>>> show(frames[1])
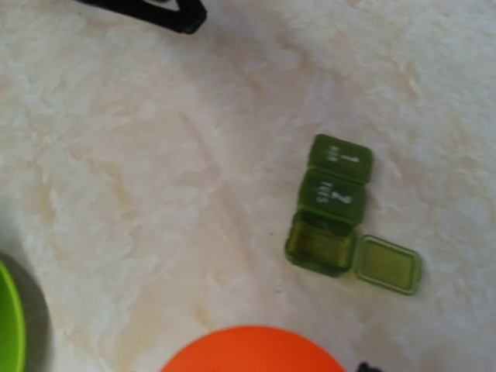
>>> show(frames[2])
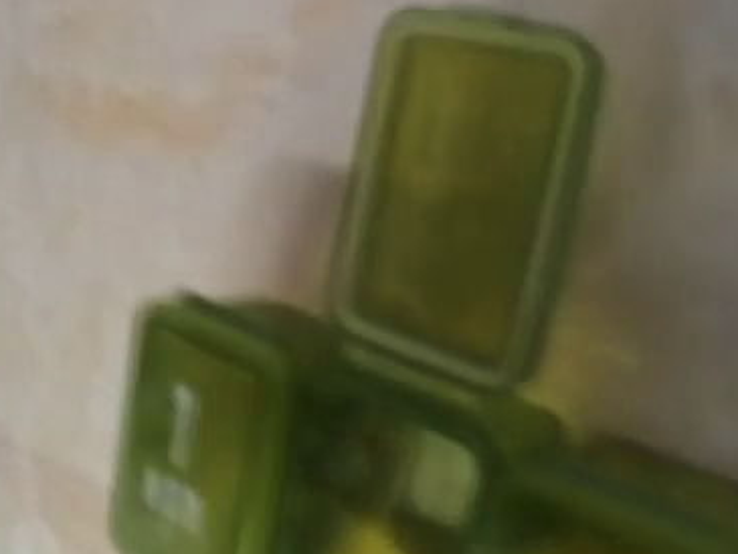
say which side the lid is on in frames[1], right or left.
Right

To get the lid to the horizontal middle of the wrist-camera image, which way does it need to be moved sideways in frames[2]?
Left

